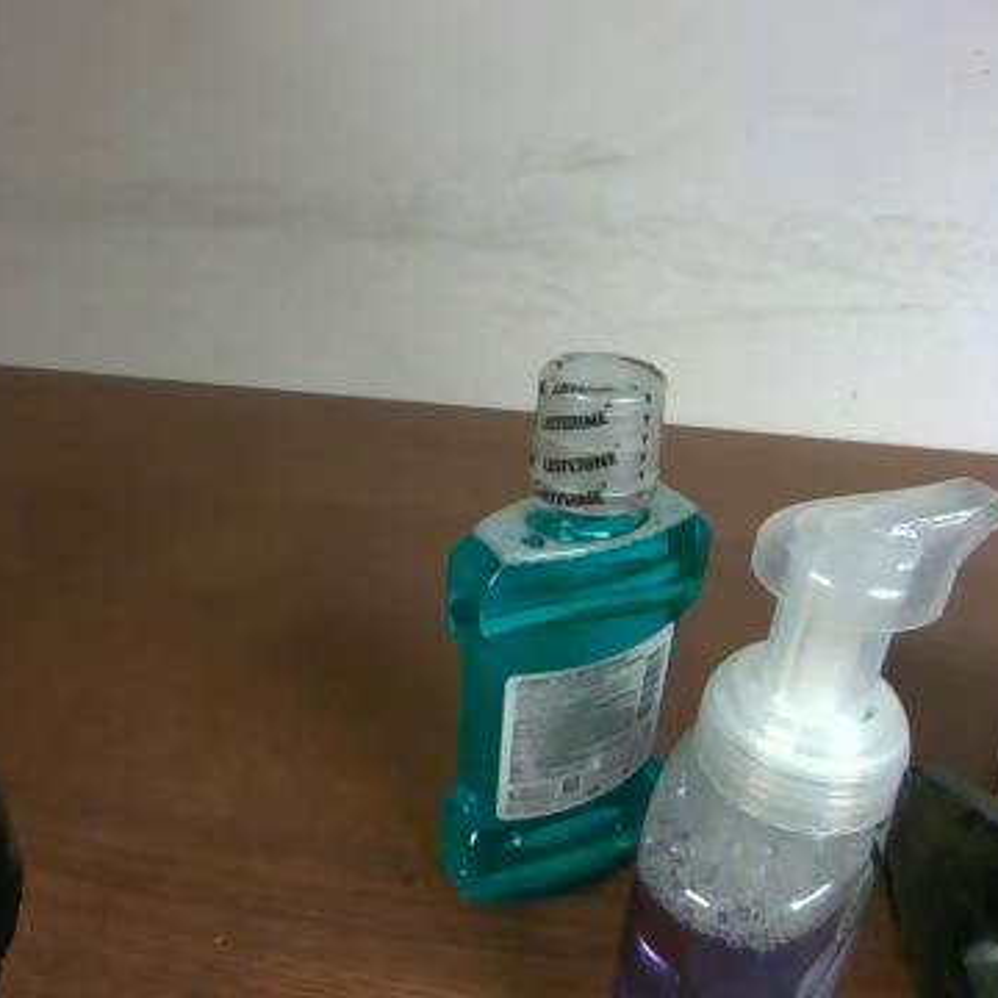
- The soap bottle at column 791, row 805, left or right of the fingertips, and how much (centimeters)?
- right by 6.4 cm
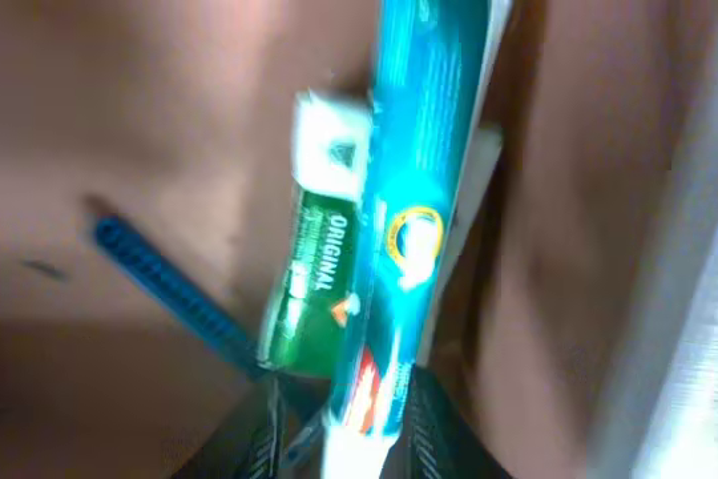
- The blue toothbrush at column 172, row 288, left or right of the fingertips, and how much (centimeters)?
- left by 5.7 cm
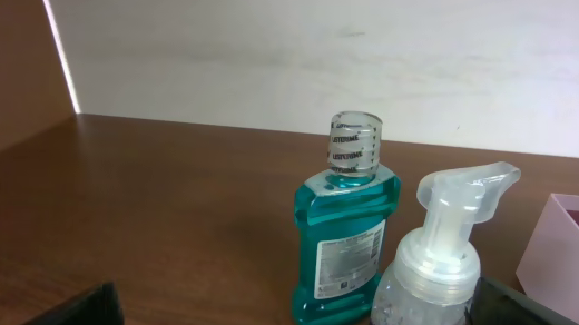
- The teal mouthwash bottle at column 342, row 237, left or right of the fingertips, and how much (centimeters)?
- right by 2.9 cm
